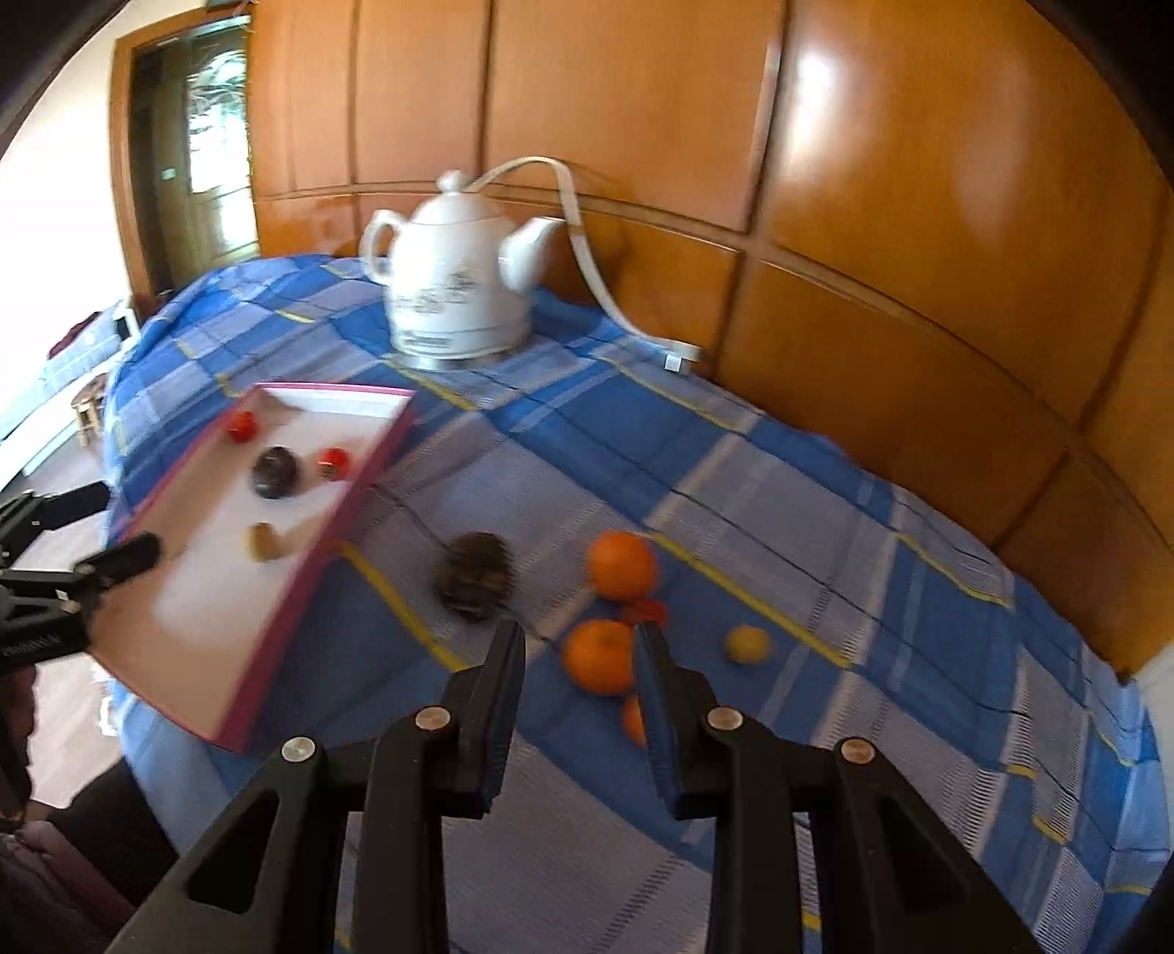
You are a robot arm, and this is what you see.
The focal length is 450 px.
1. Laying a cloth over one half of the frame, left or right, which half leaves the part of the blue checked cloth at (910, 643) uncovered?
left
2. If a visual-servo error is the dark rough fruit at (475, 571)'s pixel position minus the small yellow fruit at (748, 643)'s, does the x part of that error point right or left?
left
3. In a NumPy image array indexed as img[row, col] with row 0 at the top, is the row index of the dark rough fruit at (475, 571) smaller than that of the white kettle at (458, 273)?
no
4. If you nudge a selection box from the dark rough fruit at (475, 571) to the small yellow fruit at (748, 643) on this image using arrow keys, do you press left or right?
right
